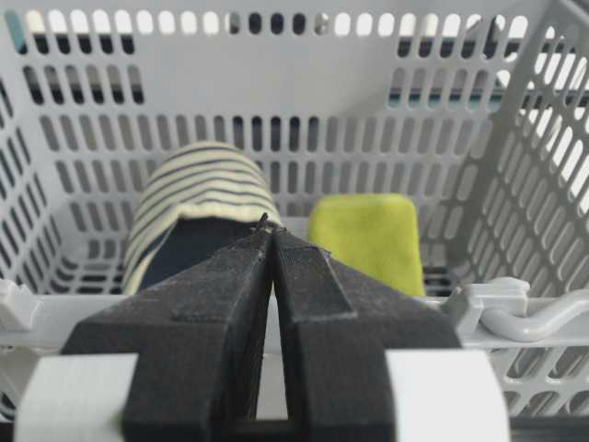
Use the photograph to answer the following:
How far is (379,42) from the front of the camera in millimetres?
414

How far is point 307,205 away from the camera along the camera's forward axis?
1.663ft

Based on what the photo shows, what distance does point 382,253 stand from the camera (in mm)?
428

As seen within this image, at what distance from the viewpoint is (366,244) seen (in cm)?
43.5

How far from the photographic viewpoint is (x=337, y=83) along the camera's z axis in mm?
434

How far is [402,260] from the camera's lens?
0.42 meters
